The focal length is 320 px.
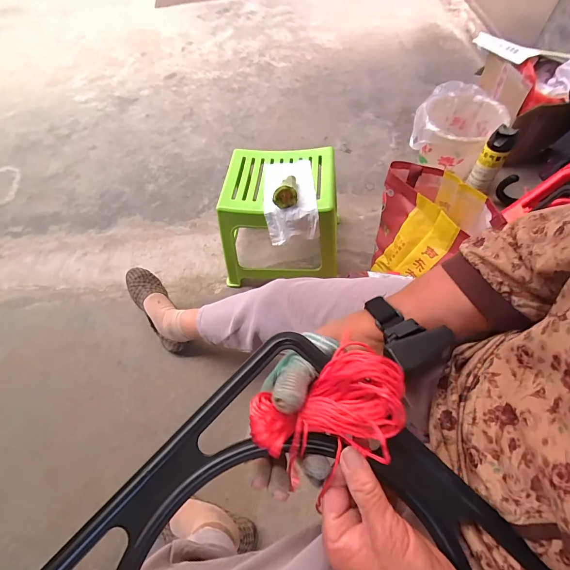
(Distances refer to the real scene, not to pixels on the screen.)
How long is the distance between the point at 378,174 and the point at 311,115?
0.424 meters

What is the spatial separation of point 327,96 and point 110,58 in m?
1.217

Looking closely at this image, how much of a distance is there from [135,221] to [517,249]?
115.1cm

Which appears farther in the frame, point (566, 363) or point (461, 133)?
point (461, 133)

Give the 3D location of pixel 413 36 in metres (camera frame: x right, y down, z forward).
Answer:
(0.566, -1.092, 1.418)

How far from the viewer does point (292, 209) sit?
737 mm

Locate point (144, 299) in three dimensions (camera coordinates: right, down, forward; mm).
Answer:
(-355, 37, 813)

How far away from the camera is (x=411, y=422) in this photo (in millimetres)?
404

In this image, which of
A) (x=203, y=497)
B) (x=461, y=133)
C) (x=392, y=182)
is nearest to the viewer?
(x=203, y=497)

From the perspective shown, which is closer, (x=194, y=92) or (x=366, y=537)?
(x=366, y=537)

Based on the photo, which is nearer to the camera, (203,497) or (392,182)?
(203,497)

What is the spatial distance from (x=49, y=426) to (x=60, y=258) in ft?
1.802

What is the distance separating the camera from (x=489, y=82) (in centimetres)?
105.9

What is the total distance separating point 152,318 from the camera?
0.806m

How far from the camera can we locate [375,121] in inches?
49.07

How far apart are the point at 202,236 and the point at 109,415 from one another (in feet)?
1.943

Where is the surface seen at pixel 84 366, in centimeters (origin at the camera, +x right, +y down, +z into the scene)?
(-55.3, 22.3, 88.7)

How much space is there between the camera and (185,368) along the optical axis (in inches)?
33.56

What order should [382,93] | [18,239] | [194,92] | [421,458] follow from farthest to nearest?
[194,92] > [382,93] > [18,239] > [421,458]

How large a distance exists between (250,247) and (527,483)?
0.904 metres

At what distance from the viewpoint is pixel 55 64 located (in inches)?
66.09

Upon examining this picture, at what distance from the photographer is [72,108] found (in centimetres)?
152.1

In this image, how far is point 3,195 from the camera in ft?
4.154
